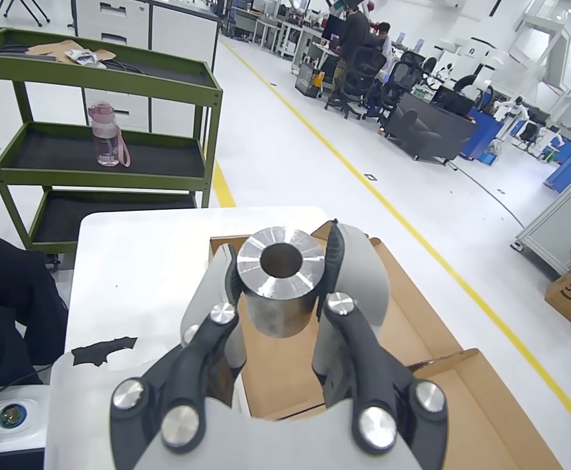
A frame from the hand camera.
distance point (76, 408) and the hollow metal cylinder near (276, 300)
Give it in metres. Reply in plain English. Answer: Best guess: 0.40 m.
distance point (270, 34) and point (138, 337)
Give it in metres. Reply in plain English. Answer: Best guess: 6.35 m.
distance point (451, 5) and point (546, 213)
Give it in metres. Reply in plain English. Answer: Best guess: 5.18 m.
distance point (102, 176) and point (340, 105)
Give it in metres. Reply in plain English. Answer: Best guess: 4.06 m.
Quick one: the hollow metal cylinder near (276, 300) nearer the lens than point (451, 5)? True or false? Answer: True.
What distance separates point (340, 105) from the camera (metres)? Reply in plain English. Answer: Depth: 4.17 m.
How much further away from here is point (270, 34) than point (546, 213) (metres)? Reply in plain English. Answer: Approximately 3.23 m.
